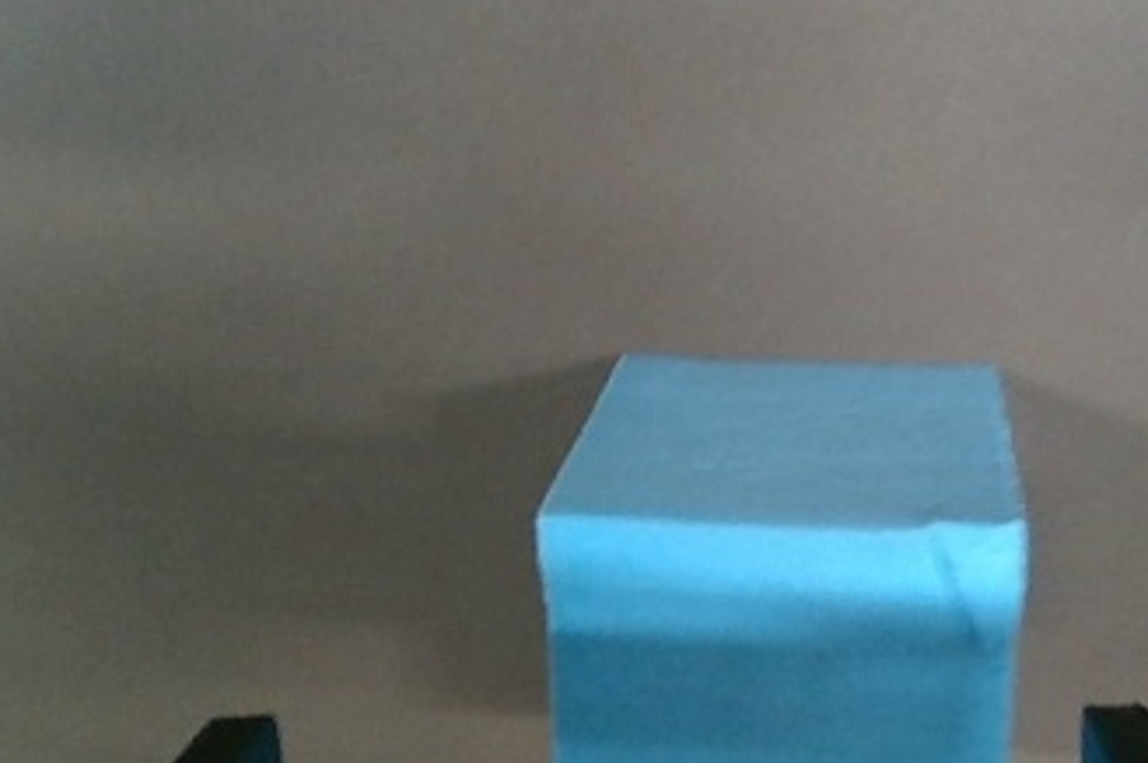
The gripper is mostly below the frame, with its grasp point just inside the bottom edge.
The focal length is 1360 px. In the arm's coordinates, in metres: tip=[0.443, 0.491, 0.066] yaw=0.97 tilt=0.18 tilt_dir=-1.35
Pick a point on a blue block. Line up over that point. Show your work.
Blue block: pixel (778, 540)
Spot straight below the gripper: (686, 740)
Offset right in the picture ≈ 0.011 m
Offset up in the picture ≈ 0.027 m
Picture right, in the arm's axes = (cos(yaw), sin(yaw)) = (cos(0.97), sin(0.97)) = (0.565, 0.825)
Picture up, in the arm's axes = (-sin(yaw), cos(yaw)) = (-0.825, 0.565)
Move = offset right * picture right + offset up * picture up = 0.011 * (0.565, 0.825) + 0.027 * (-0.825, 0.565) = (-0.016, 0.024) m
Target = tip + move = (0.443, 0.491) + (-0.016, 0.024) = (0.427, 0.515) m
Length of the move = sqrt((-0.016)^2 + 0.024^2) = 0.029 m
Lined up before the move (within 0.02 m)? 0.029 >= 0.02, so no
